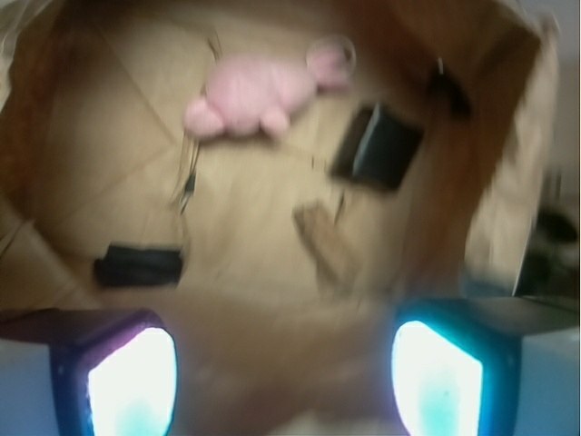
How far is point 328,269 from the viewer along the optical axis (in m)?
0.203

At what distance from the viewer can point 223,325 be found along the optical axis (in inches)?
8.12

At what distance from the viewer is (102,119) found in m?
0.184

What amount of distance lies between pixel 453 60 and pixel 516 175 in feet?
0.259

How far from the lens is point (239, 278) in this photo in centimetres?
20.9

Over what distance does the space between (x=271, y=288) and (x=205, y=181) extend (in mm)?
87

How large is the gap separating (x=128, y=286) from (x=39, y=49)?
15.3 cm

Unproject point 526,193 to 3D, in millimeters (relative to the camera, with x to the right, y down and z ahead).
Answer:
(100, -11, 112)

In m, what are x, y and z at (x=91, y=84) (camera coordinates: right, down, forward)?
(-0.117, -0.087, 0.180)

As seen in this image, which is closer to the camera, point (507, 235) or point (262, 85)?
point (507, 235)

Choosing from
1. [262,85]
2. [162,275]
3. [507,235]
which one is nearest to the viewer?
[507,235]

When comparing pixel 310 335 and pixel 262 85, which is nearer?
pixel 262 85

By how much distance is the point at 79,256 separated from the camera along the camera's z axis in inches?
7.39

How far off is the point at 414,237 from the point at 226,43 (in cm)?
18.6

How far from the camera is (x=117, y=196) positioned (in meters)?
0.189

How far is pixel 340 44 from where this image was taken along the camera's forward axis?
199mm

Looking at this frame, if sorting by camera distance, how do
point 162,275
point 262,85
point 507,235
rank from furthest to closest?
point 162,275
point 262,85
point 507,235

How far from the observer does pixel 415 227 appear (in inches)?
8.48

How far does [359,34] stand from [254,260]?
0.562 feet

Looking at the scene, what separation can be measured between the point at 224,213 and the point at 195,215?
19 millimetres

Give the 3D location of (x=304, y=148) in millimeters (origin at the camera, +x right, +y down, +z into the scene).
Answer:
(20, -51, 208)

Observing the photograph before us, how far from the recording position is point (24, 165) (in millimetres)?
172
